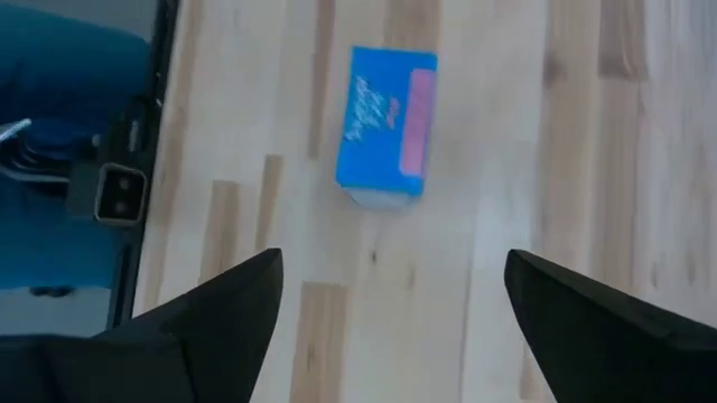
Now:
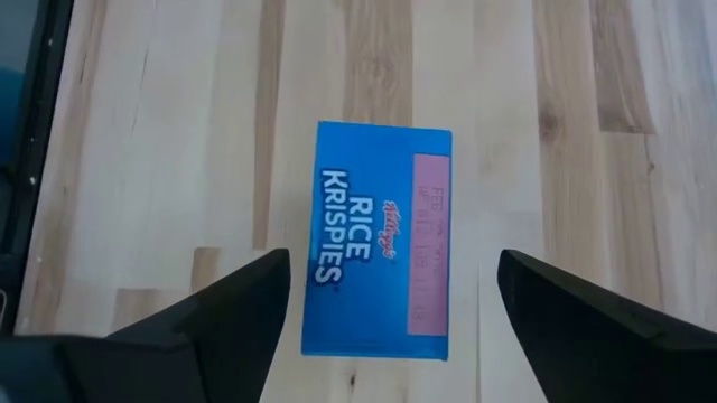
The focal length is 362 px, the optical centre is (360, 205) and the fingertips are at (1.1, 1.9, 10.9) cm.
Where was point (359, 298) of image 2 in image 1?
[373, 156]
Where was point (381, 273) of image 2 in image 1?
[386, 137]
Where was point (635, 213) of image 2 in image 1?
[620, 147]
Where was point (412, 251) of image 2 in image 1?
[406, 125]
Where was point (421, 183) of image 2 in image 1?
[416, 87]
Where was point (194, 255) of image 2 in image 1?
[264, 160]
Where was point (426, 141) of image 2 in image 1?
[422, 60]
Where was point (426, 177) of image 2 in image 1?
[419, 83]
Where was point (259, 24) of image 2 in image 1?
out of view
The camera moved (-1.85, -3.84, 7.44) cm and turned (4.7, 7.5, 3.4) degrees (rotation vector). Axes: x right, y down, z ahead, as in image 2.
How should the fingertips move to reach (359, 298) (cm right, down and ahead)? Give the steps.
Same point in image 1: (373, 156)
Lens distortion: small
With the camera's turn undone = (373, 156) rotated by (-4.7, -7.5, -3.4) degrees = (324, 187)
Disparity in y = 187 - 298 = -111 px
Pixels from centre = 187 - 205 = -18 px
Depth = (focal length * move down - pixels from centre * move ahead) / disparity = (362 * (-3.84) - (-18) * 7.44) / (-111) = (-1390.08 - (-133.92)) / (-111) = -1256.16 / (-111) = 11.3 cm
Right of the camera = (x - centre x) * depth / focal length = (359 - 360) * 11.3 / 362 = 0.0 cm
Down from the camera = (y - centre y) * depth / focal length = (298 - 205) * 11.3 / 362 = 2.9 cm
From the fingertips = (right, down, depth) - fingertips = (0.0, 2.9, 11.3) - (1.1, 1.9, 10.9) = (-1.1, 1.0, 0.4) cm
Between the fingers? maybe
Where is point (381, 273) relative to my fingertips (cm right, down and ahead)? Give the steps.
Same point in image 1: (386, 137)
Lens distortion: small
With the camera's turn undone = (386, 137) rotated by (-4.7, -7.5, -3.4) degrees = (335, 167)
Disparity in y = 167 - 273 = -106 px
Pixels from centre = 167 - 205 = -38 px
Depth = (focal length * move down - pixels from centre * move ahead) / disparity = (362 * (-3.84) - (-38) * 7.44) / (-106) = (-1390.08 - (-282.72)) / (-106) = -1107.36 / (-106) = 10.4 cm
Right of the camera = (x - centre x) * depth / focal length = (381 - 360) * 10.4 / 362 = 0.6 cm
Down from the camera = (y - centre y) * depth / focal length = (273 - 205) * 10.4 / 362 = 2.0 cm
From the fingertips = (right, down, depth) - fingertips = (0.6, 2.0, 10.4) - (1.1, 1.9, 10.9) = (-0.5, 0.1, -0.5) cm
Between the fingers? yes
